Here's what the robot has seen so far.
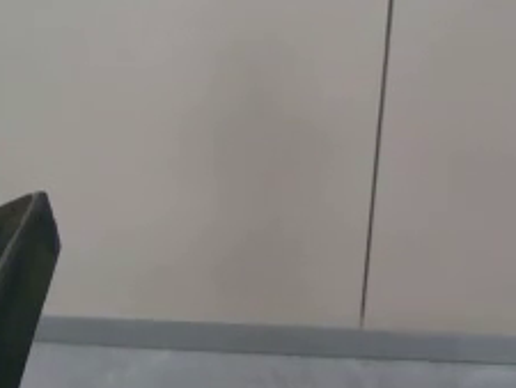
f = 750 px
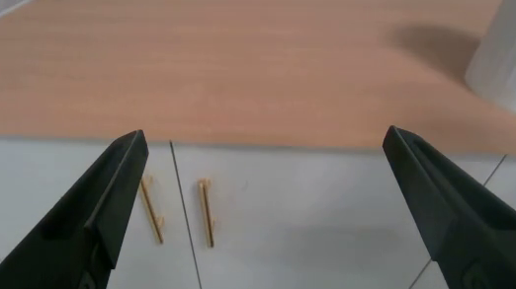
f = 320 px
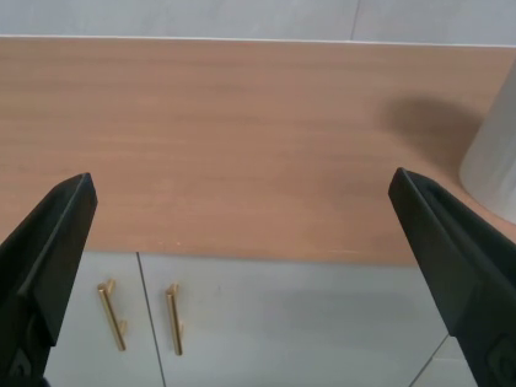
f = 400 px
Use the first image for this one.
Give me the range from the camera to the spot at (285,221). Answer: 0.766 m
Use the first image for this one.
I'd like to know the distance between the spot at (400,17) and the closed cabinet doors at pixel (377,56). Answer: 0.040 m
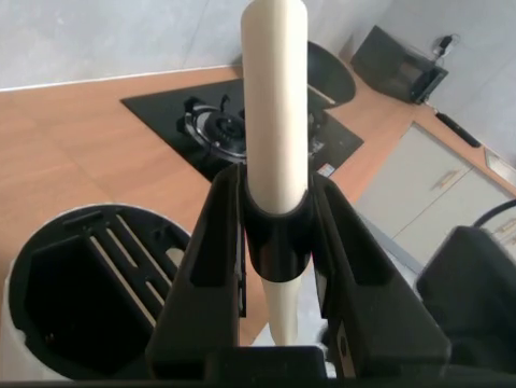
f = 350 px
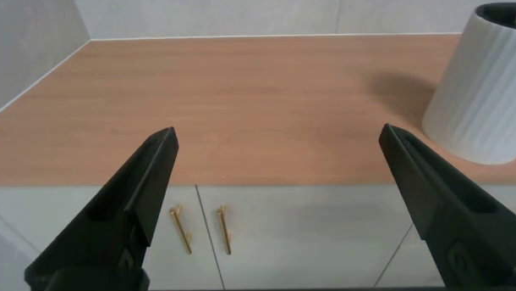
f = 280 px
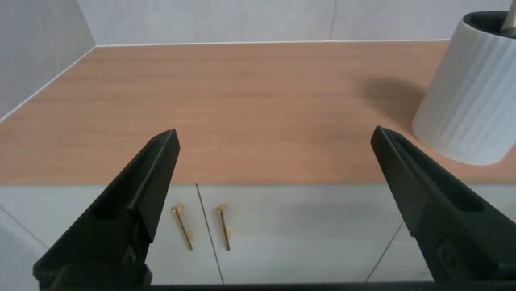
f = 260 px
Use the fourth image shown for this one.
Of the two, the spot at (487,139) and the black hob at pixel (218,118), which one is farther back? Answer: the spot at (487,139)
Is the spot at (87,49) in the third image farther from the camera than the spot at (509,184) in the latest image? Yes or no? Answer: yes
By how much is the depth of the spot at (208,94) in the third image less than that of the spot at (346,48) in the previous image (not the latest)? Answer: 0.131 m
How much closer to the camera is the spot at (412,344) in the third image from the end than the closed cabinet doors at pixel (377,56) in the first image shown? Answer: 0.578 m
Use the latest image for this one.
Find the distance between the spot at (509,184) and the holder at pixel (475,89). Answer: 0.181 m
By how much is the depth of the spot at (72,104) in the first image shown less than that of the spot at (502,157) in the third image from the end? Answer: 1.217 m
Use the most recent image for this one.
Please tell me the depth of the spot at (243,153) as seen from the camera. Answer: 0.456 m
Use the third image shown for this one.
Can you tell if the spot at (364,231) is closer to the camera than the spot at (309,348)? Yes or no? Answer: yes
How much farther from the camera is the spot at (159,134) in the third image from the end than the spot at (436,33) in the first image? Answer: 0.099 m
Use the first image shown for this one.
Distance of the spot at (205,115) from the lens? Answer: 0.695 m
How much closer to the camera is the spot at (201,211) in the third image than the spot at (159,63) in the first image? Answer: 0.220 m
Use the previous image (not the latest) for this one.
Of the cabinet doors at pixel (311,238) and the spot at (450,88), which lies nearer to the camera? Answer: the spot at (450,88)
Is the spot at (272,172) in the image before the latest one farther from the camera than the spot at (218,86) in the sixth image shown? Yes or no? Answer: no
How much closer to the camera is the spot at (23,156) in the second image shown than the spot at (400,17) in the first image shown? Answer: 0.211 m
